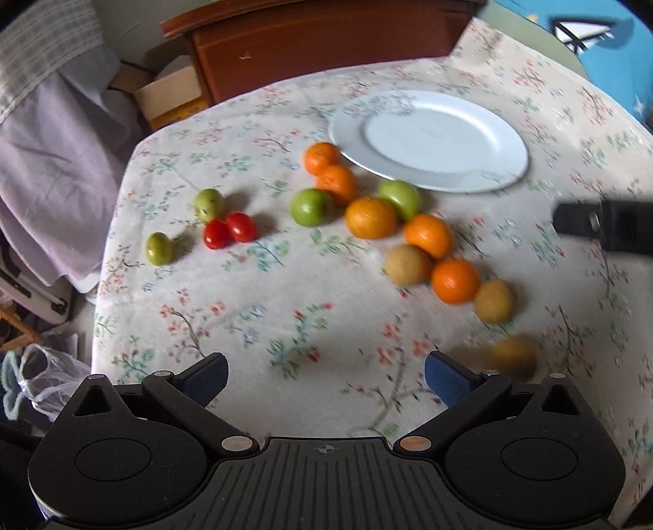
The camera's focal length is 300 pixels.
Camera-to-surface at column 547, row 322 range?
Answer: 0.160 m
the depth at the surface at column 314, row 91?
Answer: 0.355 m
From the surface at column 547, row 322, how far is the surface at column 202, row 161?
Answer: 0.360 m
